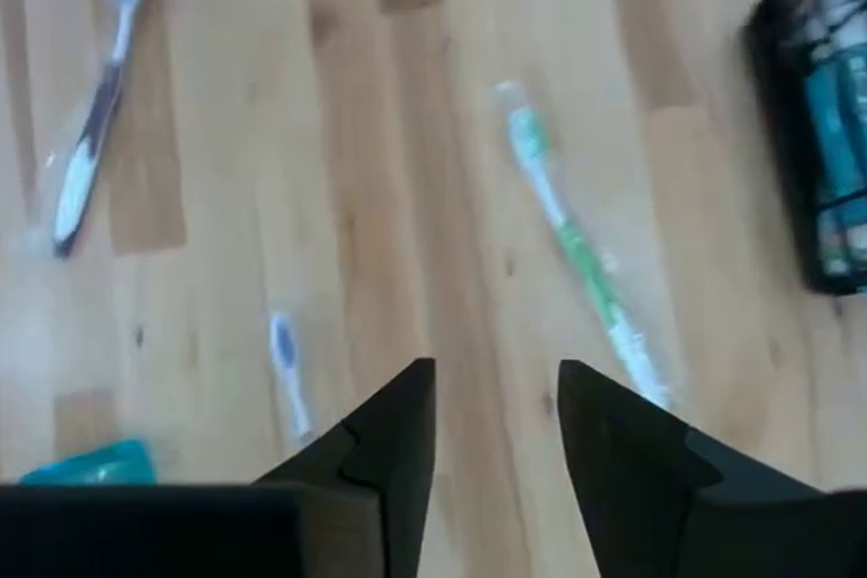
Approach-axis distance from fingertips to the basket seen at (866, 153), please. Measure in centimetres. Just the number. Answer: 14.7
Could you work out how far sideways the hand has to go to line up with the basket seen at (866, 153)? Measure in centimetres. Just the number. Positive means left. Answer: -18.0
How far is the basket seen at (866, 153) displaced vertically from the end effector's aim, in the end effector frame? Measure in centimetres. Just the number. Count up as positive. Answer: 3.2
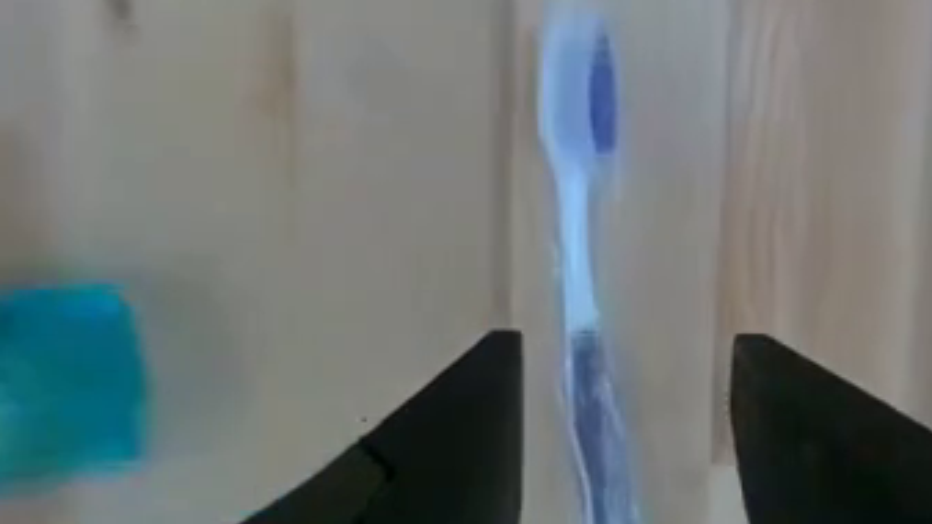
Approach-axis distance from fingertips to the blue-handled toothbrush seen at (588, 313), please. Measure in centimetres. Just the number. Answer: 7.4
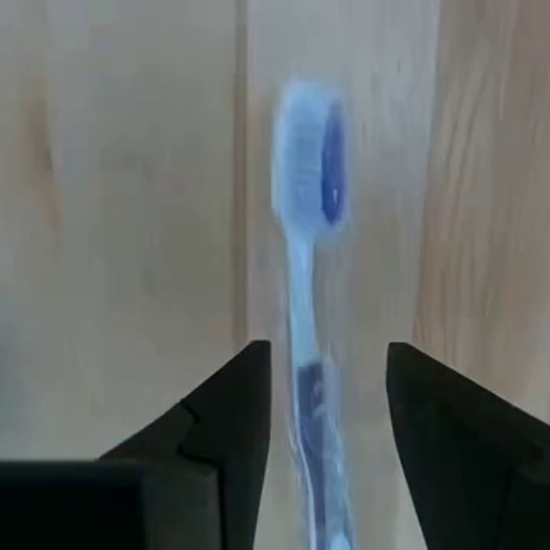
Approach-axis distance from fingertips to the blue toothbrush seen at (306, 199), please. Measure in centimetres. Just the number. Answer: 2.2
